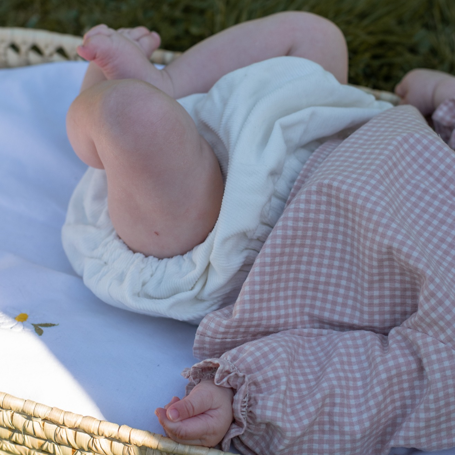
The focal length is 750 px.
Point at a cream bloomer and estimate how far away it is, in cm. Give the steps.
Location: (253, 195)
Edge pixels: (103, 300), (332, 77)
Apparent size = sqrt((332 - 103)^2 + (300 - 77)^2) = 320 px
Physical size ≈ 26.0 cm
Distance = focal length * physical size / apparent size = 750 * 26.0 / 320 = 60.9 cm
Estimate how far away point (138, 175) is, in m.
0.555
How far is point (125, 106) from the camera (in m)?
0.540
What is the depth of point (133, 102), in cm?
54.0
